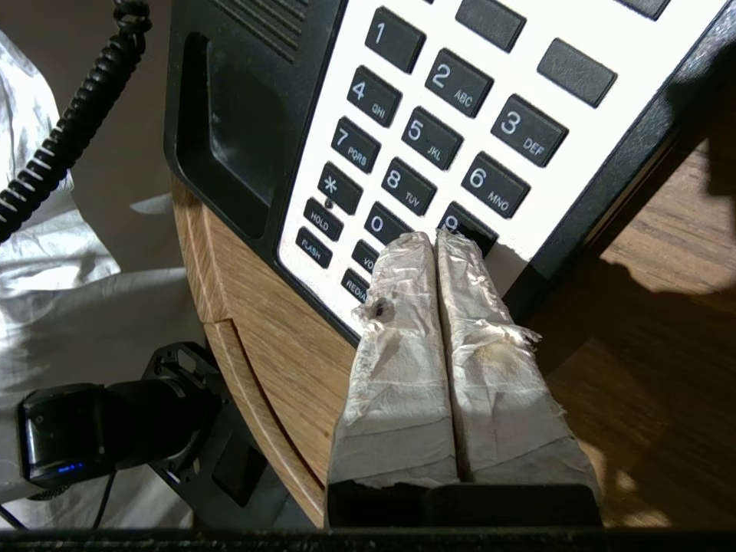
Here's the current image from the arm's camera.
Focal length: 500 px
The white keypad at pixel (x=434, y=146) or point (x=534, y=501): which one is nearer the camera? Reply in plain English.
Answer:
Comparing how far the white keypad at pixel (x=434, y=146) and point (x=534, y=501) are from the camera, the nearer is point (x=534, y=501).
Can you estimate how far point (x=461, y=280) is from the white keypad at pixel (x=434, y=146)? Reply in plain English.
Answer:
The distance of the white keypad at pixel (x=434, y=146) from point (x=461, y=280) is about 4.2 cm.
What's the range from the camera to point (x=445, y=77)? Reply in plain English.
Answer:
Along the camera's viewing axis, point (x=445, y=77) is 11.8 cm out.
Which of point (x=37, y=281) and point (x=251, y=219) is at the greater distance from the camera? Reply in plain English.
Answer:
Between point (x=37, y=281) and point (x=251, y=219), the more distant from the lens is point (x=37, y=281).
